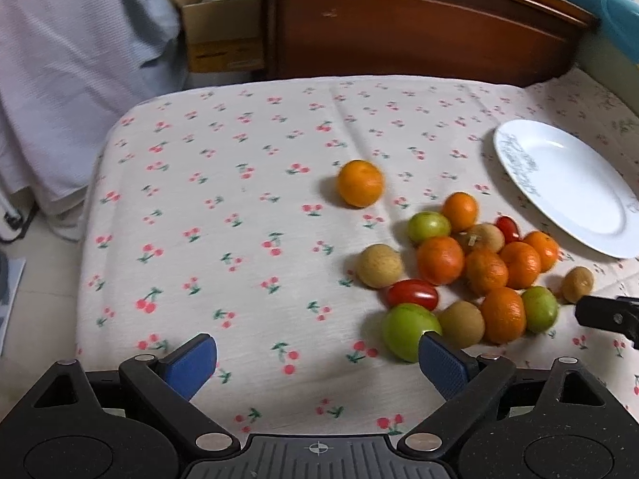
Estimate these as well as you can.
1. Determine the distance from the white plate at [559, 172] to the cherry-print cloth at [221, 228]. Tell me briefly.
34.4 cm
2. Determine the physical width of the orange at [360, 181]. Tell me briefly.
Maybe 3.3 cm.
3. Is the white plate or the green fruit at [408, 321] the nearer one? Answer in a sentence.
I'd say the green fruit.
